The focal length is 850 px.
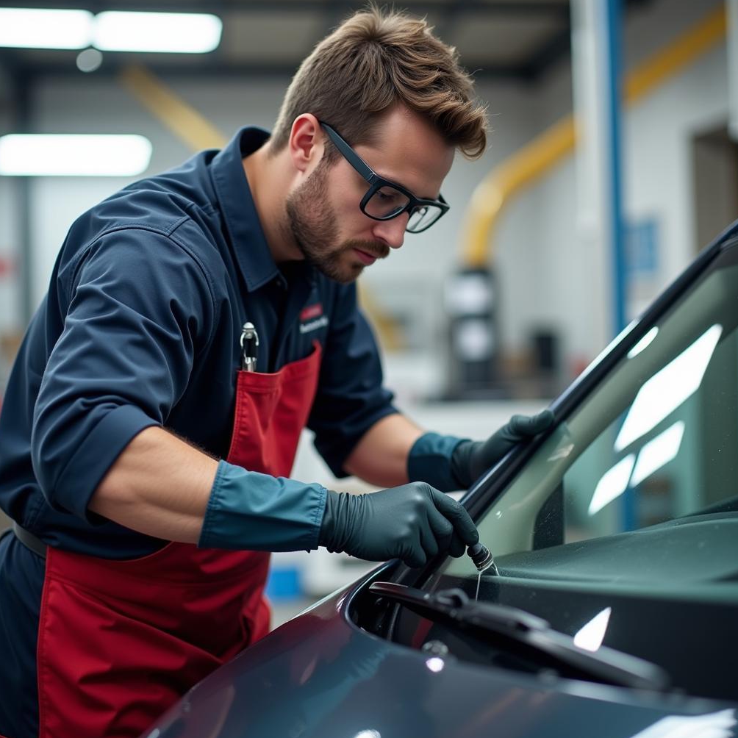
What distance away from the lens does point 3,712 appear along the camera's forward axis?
1.22 metres

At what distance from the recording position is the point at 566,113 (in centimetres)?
897

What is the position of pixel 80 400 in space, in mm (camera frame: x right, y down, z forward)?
(-319, 35, 938)

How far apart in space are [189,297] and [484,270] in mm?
5311

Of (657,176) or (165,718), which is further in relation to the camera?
(657,176)

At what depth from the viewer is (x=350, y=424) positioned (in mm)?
1613

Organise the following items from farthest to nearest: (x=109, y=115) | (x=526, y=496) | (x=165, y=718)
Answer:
(x=109, y=115), (x=526, y=496), (x=165, y=718)

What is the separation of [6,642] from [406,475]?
70cm

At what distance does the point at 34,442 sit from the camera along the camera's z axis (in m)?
0.97

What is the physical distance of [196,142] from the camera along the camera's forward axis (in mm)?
7886

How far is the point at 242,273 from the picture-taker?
129 centimetres

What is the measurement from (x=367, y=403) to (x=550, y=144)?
231 inches

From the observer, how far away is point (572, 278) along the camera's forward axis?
906cm

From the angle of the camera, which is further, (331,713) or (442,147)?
(442,147)

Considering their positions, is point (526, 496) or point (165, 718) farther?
point (526, 496)

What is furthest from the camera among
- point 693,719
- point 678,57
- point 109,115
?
point 109,115

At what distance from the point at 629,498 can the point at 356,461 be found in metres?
0.58

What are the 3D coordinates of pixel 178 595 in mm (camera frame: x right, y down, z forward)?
(-275, 327, 1223)

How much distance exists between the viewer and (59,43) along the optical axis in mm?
6215

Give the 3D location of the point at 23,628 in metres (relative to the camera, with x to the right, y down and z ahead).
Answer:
(-0.50, 0.38, 1.23)

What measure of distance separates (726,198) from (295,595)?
16.0 ft

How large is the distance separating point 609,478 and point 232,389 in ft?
1.82

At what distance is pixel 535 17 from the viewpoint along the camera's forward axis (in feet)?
25.7
